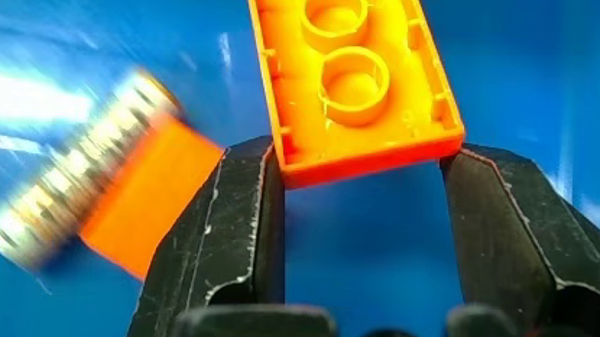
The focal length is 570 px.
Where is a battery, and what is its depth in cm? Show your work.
Location: (35, 220)
Endpoints: (1, 252), (167, 91)
Span in pixels = √((167 - 1)² + (252 - 91)²) = 231 px
Real span ≈ 4.5 cm
Distance = focal length · real span / span in pixels = 570 · 4.5 / 231 = 11.1 cm
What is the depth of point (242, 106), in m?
0.12
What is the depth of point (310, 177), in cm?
10.1
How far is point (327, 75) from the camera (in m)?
0.10
